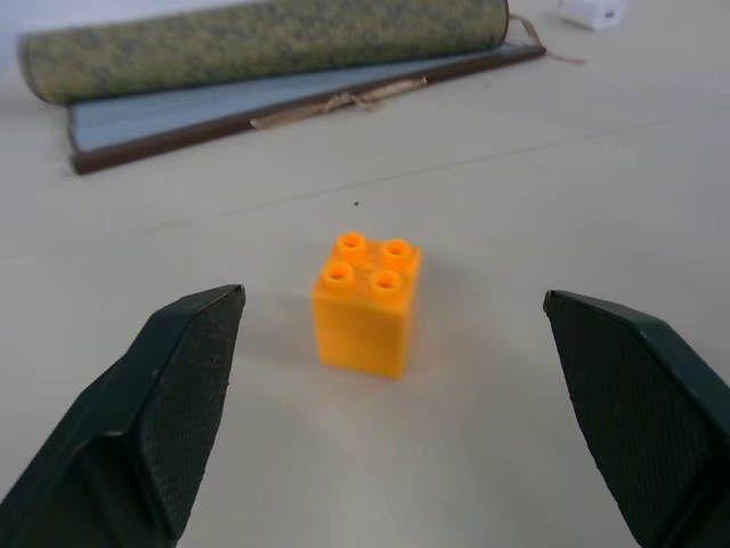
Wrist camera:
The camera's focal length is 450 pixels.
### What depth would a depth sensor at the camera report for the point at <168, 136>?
28.1 centimeters

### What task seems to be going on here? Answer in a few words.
Reaching for an orange toy block

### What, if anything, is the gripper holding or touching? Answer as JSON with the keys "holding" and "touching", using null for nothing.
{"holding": null, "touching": null}

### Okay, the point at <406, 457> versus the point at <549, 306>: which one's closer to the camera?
the point at <549, 306>

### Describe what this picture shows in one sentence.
An orange toy block with four studs on top sits on a pale surface between two dark gripper fingers, with a rolled-up patterned scroll or mat behind it and part of a small white object at the top right.

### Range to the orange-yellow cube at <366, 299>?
13.8 centimeters

